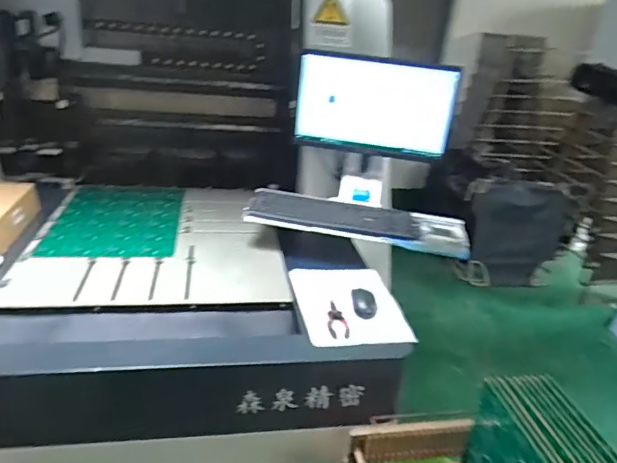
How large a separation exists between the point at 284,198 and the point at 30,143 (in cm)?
98.5

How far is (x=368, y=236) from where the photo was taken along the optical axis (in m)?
1.36

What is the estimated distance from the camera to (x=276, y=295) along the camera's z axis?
1162 mm

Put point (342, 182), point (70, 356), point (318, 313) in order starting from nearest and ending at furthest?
point (70, 356)
point (318, 313)
point (342, 182)

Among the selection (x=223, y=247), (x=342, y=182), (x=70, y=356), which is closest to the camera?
(x=70, y=356)

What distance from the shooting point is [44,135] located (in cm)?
175.4

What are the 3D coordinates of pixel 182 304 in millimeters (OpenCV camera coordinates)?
(-283, 165, 1109)

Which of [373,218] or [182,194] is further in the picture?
[182,194]

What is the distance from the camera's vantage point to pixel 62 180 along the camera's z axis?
1.77m

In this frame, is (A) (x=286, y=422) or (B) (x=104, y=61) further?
(B) (x=104, y=61)

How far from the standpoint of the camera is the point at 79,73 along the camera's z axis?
180.9 cm

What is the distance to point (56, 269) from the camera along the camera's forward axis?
1159mm

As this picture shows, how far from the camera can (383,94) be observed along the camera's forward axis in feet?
4.49

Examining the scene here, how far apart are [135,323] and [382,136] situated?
0.83 meters

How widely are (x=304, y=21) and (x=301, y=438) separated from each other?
4.236 ft

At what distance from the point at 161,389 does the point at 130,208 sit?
735 mm

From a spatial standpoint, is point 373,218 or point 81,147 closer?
point 373,218

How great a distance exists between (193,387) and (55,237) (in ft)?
2.03

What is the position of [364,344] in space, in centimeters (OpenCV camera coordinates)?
(11.7, 23.7, 102.9)

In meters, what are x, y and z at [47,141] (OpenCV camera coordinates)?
(-0.933, -0.321, 1.764)

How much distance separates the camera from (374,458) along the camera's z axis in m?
0.98

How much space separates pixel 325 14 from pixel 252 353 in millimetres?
1186

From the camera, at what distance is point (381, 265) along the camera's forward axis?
1.68 meters
